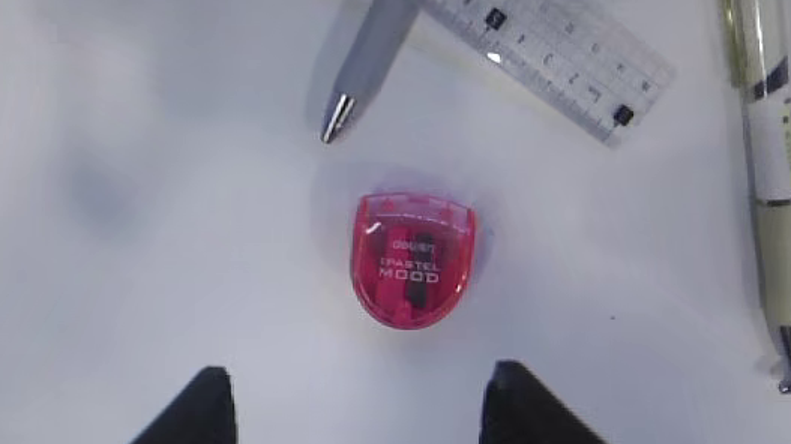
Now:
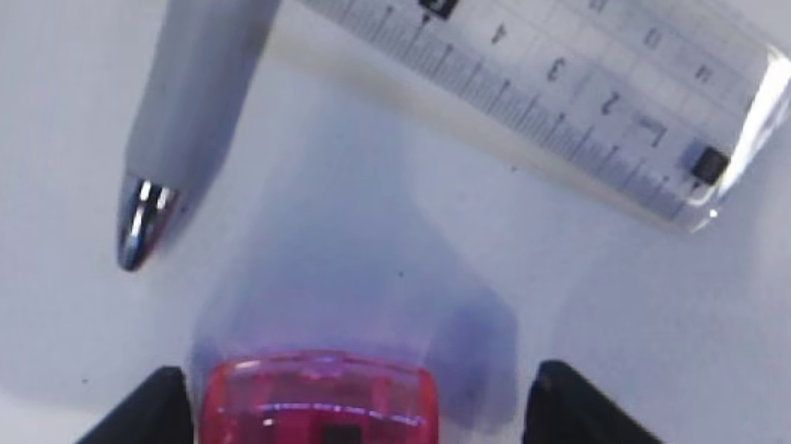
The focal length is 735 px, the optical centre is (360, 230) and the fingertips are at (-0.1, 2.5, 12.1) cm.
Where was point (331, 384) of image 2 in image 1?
[421, 207]
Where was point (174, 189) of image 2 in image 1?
[355, 102]
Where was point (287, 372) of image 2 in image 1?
[399, 200]
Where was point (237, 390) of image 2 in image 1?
[373, 206]
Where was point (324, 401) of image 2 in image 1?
[417, 214]
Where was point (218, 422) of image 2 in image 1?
[362, 221]
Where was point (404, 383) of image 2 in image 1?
[460, 211]
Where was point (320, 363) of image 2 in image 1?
[416, 197]
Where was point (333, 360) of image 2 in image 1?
[423, 196]
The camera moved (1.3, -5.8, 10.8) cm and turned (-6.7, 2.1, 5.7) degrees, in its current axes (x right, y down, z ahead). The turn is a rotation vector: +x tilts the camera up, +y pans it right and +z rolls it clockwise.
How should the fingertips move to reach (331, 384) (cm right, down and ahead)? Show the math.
Match in image 1: (421, 207)
Lens distortion: small
With the camera's turn undone = (421, 207) rotated by (6.7, -2.1, -5.7) degrees = (388, 116)
Parallax in y = 116 − 384 = -268 px
Pixels from centre = 116 − 230 = -114 px
Depth = (focal length × move down − pixels from centre × move ahead) ÷ parallax = (735 × (-5.8) − (-114) × 10.8) ÷ (-268) = (-4263 − (-1231.2)) ÷ (-268) = -3031.8 ÷ (-268) = 11.3 cm
Right of the camera = (x − centre x) × depth ÷ focal length = (331 − 360) × 11.3 ÷ 735 = -0.4 cm
Down from the camera = (y − centre y) × depth ÷ focal length = (384 − 230) × 11.3 ÷ 735 = 2.4 cm
From the fingertips = (right, down, depth) − fingertips = (-0.4, 2.4, 11.3) − (-0.1, 2.5, 12.1) = (-0.3, -0.1, -0.8) cm
Is that point where the fingertips would close? yes
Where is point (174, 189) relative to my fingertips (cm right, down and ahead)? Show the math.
Match in image 1: (355, 102)
Lens distortion: small
With the camera's turn undone = (355, 102) rotated by (6.7, -2.1, -5.7) degrees = (310, 14)
Parallax in y = 14 − 189 = -175 px
Pixels from centre = 14 − 230 = -216 px
Depth = (focal length × move down − pixels from centre × move ahead) ÷ parallax = (735 × (-5.8) − (-216) × 10.8) ÷ (-175) = (-4263 − (-2332.8)) ÷ (-175) = -1930.2 ÷ (-175) = 11.0 cm
Right of the camera = (x − centre x) × depth ÷ focal length = (174 − 360) × 11.0 ÷ 735 = -2.8 cm
Down from the camera = (y − centre y) × depth ÷ focal length = (189 − 230) × 11.0 ÷ 735 = -0.6 cm
From the fingertips = (right, down, depth) − fingertips = (-2.8, -0.6, 11.0) − (-0.1, 2.5, 12.1) = (-2.7, -3.1, -1.1) cm
Is that point where the fingertips would close? no
